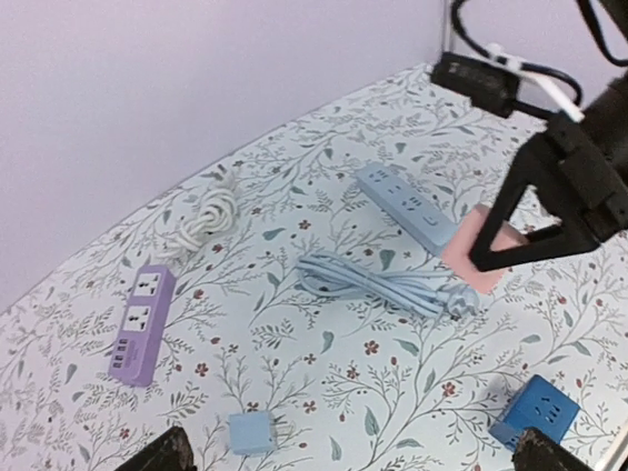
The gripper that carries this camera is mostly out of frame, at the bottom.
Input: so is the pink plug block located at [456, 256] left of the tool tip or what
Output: No.
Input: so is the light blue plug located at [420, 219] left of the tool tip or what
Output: No.
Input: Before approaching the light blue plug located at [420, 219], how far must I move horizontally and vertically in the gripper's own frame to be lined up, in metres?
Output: Right by 0.09 m, down by 0.06 m.
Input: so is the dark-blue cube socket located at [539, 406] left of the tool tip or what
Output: No.
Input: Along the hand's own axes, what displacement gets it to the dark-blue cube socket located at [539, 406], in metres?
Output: Right by 0.17 m, down by 0.16 m, forward by 0.16 m.
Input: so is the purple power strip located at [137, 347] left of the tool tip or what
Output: Yes.
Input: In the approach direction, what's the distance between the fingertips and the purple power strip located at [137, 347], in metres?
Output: About 0.25 m.
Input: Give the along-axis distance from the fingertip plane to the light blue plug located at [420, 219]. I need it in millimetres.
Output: About 392 mm.
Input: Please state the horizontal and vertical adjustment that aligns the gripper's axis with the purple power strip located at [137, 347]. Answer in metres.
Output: Left by 0.25 m, down by 0.17 m.
